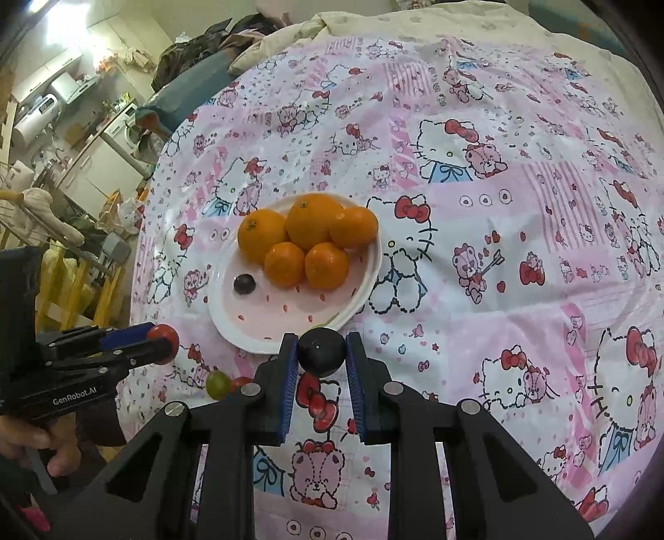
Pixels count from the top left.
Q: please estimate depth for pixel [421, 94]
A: Close to 323 millimetres.
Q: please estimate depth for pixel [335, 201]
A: Close to 263 millimetres.
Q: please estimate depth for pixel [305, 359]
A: Close to 114 millimetres.
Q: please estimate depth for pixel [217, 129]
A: Close to 465 millimetres.
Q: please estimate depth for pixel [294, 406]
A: Close to 210 millimetres.
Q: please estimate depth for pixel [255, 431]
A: Close to 62 millimetres.
